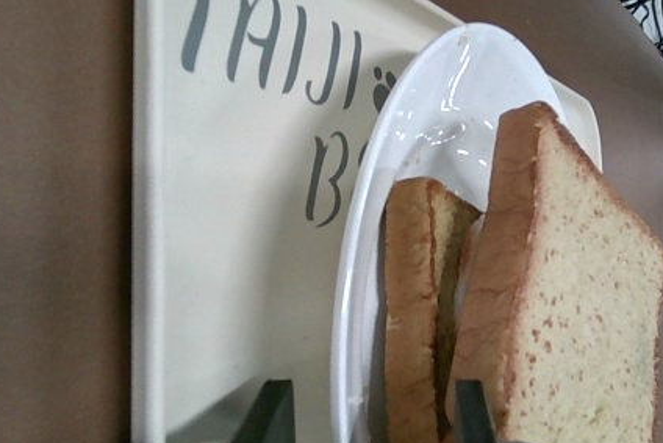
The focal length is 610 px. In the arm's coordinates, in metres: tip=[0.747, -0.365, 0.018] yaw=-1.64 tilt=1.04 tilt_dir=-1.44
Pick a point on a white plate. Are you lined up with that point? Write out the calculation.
White plate: pixel (437, 124)
Where the gripper would land if it went straight down: (370, 411)
Gap right in the image: about 0.052 m
Gap up in the image: about 0.087 m
Image right, in the arm's axes = (cos(yaw), sin(yaw)) = (cos(-1.64), sin(-1.64)) = (-0.069, -0.998)
Image up, in the arm's axes = (-sin(yaw), cos(yaw)) = (0.998, -0.069)
Move = gap right * image right + gap up * image up = 0.052 * (-0.069, -0.998) + 0.087 * (0.998, -0.069) = (0.083, -0.058) m
Goal = tip + move = (0.747, -0.365) + (0.083, -0.058) = (0.830, -0.423) m
Distance to move = sqrt(0.083^2 + (-0.058)^2) = 0.101 m
Lined up (within 0.02 m)? 0.101 >= 0.02, so no
